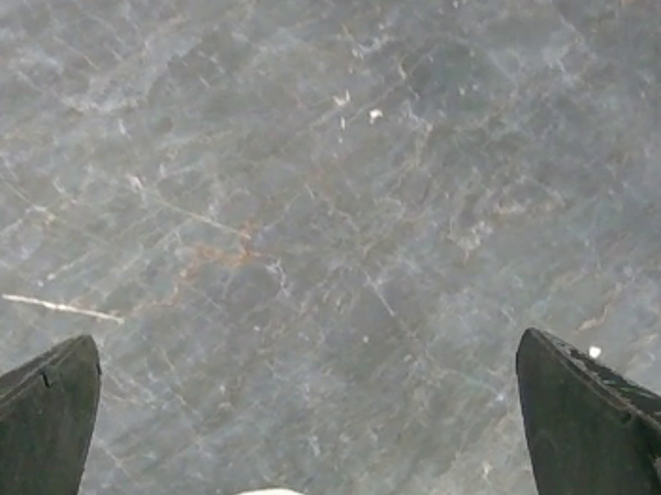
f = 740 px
How far are the point at 302,121 and the point at 321,117 from each other, in inches? 0.5 inches
Under 9 inches from the camera, the point at 96,123? Answer yes or no. no
For this image, determine the depth of the point at 202,398. In inches, please. 15.8 inches
Depth estimate for the point at 321,117, please. In inches, please. 19.1 inches
